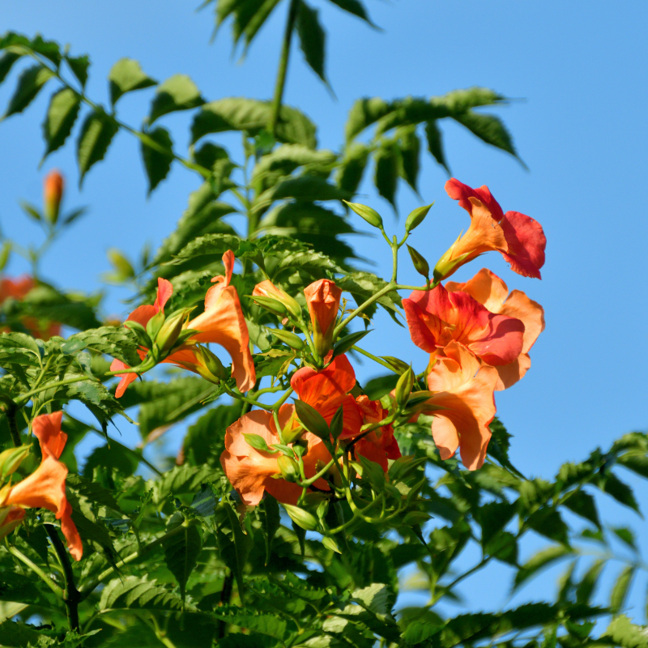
Query: How far away does the unopened bud at [53, 195] sit from the point where this was shot in mm? Tell me briefly.
Result: Looks like 772 millimetres.
Query: How far away does the point at [334, 333] sit from the point where this was shot in mm? Tell me briefly.
Result: Looks like 319 millimetres.
Query: How far away does the point at [152, 407] sit from the point where this was shot in mm? Tell me briefly.
Result: Looks like 462 millimetres.
Query: How far away does the green leaf at [253, 120] sit from the point where this was shot in mm? Tell me briefly.
Result: Looks like 535 millimetres.
Query: How far away does the point at [448, 304] sit from the point where this was shot in mm? Tell me briefly.
Result: Looks like 330 millimetres.
Query: How far away does the point at [481, 354] sit from the point where this was shot in mm? Tell me briefly.
Result: Looks like 320 millimetres.
Query: The unopened bud at [53, 195] is how far from the green leaf at [253, 120] in mm? Tell me briefly.
Result: Looks like 288 millimetres.
Query: Judging from the image, how far is the point at [481, 354] from the point at [152, 407] in mm? Tell me briefly.
Result: roughly 190 millimetres
